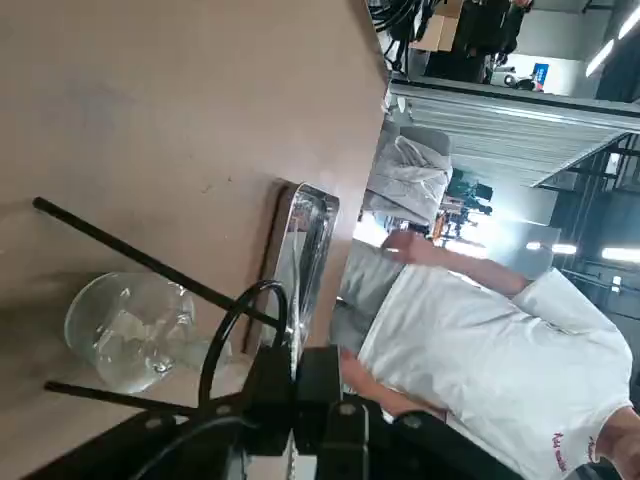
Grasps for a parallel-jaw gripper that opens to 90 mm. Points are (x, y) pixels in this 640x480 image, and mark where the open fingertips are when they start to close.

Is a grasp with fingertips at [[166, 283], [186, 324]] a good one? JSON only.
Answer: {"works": true}

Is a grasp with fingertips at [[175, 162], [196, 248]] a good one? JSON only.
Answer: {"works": false, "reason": "misses"}

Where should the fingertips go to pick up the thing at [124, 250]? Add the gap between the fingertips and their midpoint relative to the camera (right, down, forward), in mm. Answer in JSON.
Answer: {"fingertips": [[179, 251], [205, 316]], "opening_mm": 50, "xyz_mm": [-65, 22, 193]}

